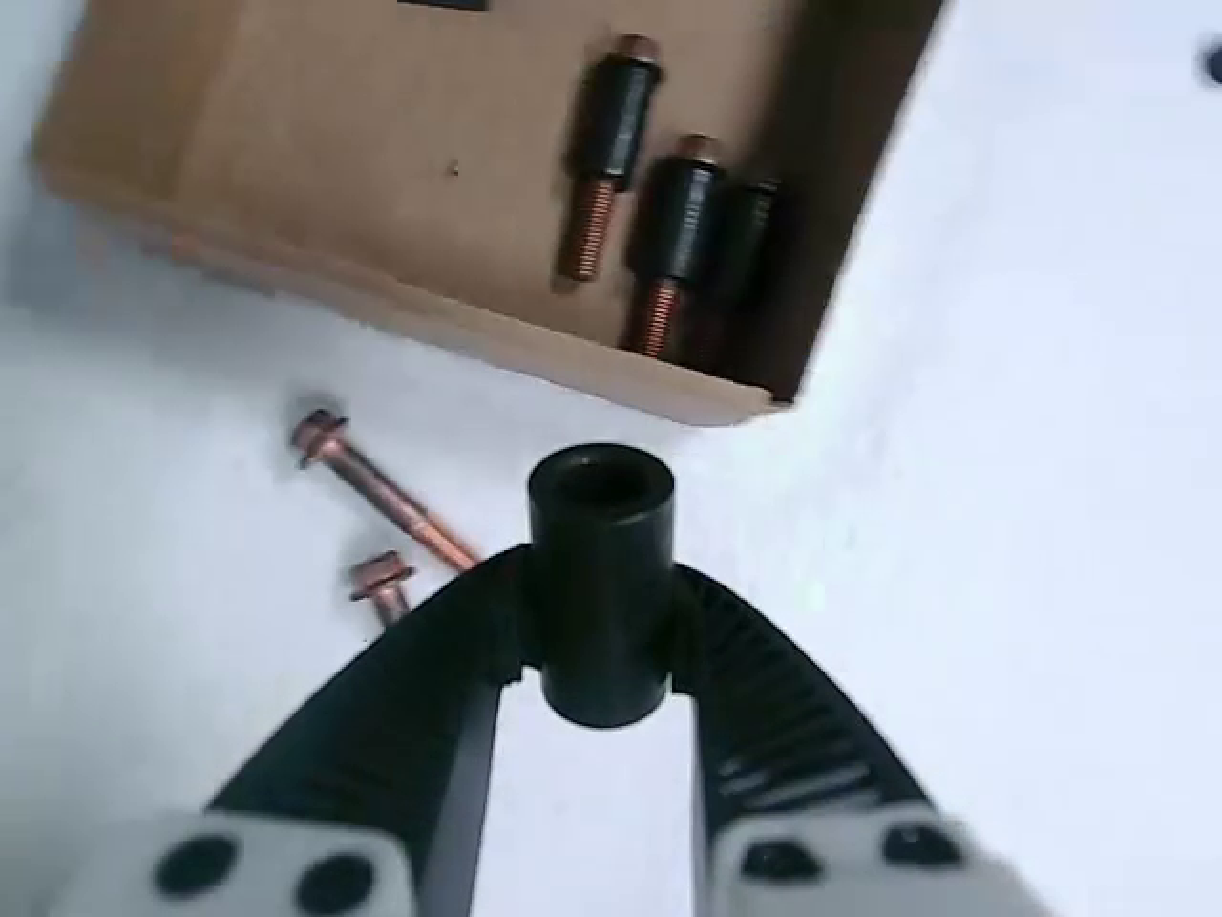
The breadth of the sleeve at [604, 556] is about 2.3cm.
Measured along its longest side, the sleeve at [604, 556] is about 4.4cm.
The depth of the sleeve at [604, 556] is 11.6cm.
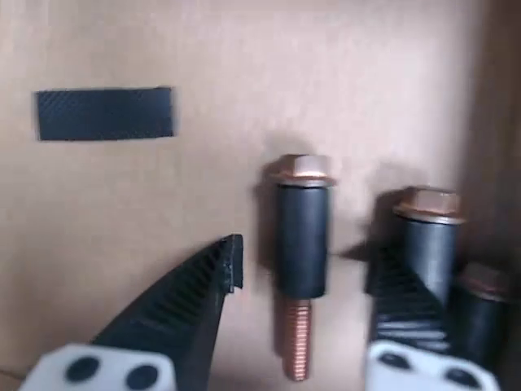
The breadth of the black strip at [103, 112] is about 1.8cm.
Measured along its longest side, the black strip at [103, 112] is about 4.9cm.
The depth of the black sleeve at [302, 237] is 11.9cm.
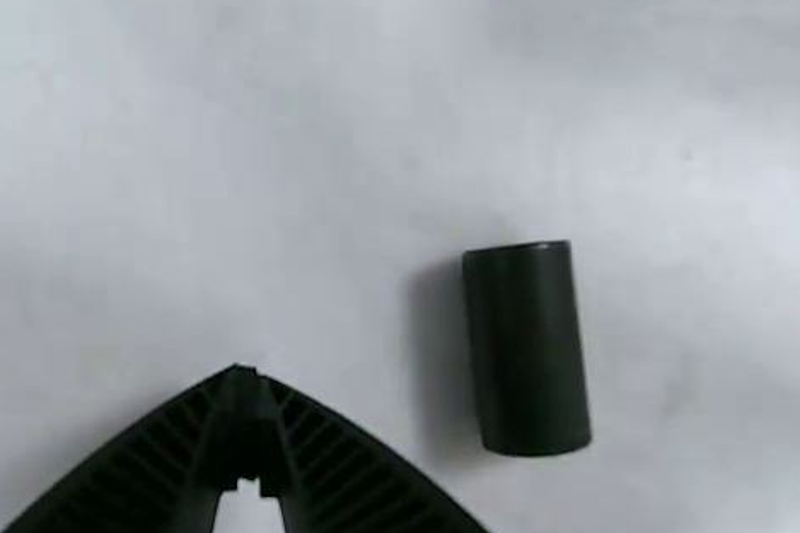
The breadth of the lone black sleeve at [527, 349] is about 1.8cm.
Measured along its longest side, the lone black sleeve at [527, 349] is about 3.5cm.
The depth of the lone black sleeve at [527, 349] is 12.7cm.
